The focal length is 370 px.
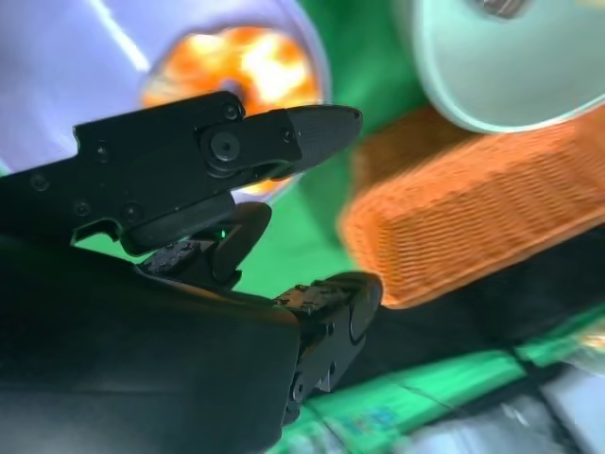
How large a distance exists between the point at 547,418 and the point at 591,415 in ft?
1.698

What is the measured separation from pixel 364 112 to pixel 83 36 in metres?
0.190

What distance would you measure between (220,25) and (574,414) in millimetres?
1910

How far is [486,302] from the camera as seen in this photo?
2.470ft

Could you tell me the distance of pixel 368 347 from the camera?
769mm

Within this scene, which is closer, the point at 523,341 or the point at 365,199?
the point at 365,199

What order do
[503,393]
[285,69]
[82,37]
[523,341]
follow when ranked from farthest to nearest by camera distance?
[503,393] → [523,341] → [285,69] → [82,37]

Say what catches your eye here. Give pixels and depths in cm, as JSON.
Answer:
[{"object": "bread", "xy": [237, 66], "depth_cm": 22.7}]

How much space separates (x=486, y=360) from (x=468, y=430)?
970mm

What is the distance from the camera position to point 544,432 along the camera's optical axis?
1127 millimetres

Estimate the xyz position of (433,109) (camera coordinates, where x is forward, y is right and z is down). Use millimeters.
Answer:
(290, 100, -93)

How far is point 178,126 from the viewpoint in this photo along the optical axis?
7.6cm

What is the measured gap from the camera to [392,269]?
387 mm

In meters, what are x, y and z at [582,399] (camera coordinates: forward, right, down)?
(1.480, 1.120, 0.706)

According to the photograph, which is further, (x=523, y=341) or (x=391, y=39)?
(x=523, y=341)

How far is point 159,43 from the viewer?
0.206m

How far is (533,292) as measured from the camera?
740mm

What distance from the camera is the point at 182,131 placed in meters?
0.076
